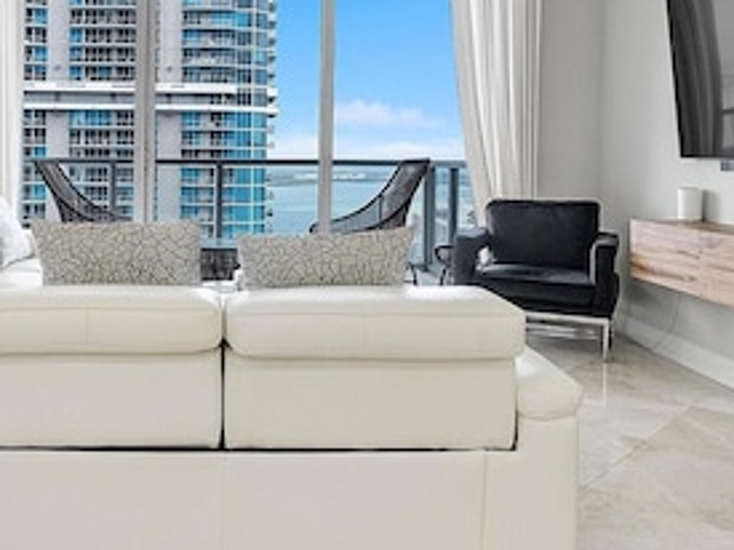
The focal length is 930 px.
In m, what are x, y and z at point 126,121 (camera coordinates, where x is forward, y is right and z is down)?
(5.73, -1.54, -0.98)

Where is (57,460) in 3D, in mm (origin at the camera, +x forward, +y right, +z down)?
(1946, -662, 395)

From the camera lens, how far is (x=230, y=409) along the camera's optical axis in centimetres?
202

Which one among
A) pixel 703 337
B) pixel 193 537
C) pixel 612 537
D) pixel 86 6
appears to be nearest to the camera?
pixel 193 537

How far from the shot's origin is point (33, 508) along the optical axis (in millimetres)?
1947

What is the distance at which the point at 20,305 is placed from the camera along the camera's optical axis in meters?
1.87

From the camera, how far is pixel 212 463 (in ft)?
6.60

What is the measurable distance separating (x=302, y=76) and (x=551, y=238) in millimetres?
1896

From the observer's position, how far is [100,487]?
197cm

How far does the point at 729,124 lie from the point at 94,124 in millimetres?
3852

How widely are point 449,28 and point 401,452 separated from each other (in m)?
4.37

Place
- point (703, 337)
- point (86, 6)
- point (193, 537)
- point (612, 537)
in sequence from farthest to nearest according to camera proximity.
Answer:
point (86, 6)
point (703, 337)
point (612, 537)
point (193, 537)

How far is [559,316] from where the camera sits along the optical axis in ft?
16.6

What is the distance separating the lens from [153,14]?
5.63 metres

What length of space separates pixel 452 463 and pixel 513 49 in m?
4.20

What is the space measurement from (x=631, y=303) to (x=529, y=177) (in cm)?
95

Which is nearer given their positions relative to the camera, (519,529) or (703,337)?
(519,529)

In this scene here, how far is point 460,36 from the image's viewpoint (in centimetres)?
580

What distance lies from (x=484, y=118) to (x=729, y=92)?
1737mm

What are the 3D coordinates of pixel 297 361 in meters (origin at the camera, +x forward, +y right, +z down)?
(2.02, -0.16, 0.18)

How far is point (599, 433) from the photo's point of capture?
376 cm

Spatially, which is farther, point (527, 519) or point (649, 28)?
point (649, 28)
